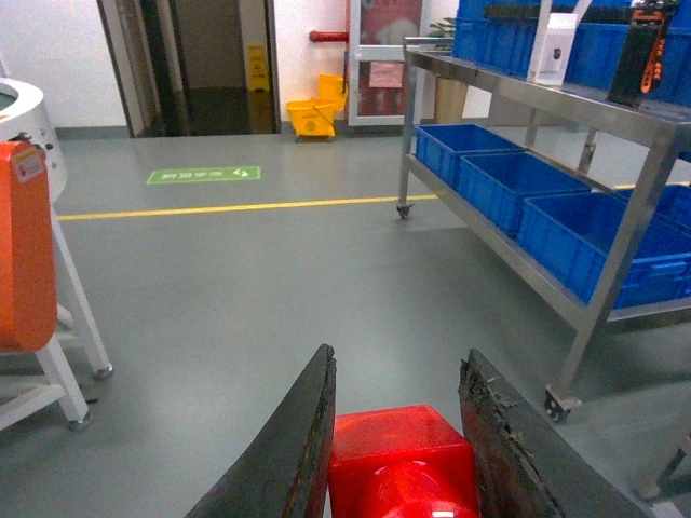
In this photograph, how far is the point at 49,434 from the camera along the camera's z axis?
1.241m

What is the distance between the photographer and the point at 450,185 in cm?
189.3

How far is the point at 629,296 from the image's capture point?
1138 mm

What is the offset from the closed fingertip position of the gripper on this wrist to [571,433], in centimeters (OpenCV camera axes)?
(64.4, 46.4, 118.2)

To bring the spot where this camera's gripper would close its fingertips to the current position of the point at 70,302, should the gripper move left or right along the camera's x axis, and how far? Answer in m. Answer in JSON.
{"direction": "left", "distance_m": 0.841}

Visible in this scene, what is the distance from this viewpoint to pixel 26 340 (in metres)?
0.896

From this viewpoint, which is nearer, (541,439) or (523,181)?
(541,439)

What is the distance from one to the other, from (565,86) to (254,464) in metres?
1.461

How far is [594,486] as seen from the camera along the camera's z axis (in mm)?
64

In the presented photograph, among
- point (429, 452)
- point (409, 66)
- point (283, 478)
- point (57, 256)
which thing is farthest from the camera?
point (409, 66)

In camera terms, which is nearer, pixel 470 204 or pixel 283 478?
pixel 283 478

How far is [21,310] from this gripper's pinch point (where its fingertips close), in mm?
1036

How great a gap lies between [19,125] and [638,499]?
5.876 ft

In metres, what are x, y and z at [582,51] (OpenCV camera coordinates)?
(0.688, -0.653, 1.285)

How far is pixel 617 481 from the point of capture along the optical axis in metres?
1.157

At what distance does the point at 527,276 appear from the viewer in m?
1.360

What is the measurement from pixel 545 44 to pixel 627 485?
126.8 cm

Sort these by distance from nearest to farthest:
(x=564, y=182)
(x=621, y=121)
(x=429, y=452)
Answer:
(x=429, y=452) → (x=621, y=121) → (x=564, y=182)

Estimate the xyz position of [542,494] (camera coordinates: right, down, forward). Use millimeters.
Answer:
(28, 34, 64)

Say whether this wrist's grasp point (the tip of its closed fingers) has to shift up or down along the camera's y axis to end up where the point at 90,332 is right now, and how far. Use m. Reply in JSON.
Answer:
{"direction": "down", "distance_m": 0.174}

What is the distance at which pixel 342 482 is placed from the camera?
0.274ft

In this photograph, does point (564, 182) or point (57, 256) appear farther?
point (564, 182)

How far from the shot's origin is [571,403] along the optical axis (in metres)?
1.250

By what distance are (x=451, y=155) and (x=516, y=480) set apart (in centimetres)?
189.1

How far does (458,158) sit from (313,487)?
6.151 feet

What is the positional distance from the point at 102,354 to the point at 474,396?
5.178 ft

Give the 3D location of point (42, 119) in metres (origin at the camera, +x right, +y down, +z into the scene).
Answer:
(-0.828, -0.404, 1.160)
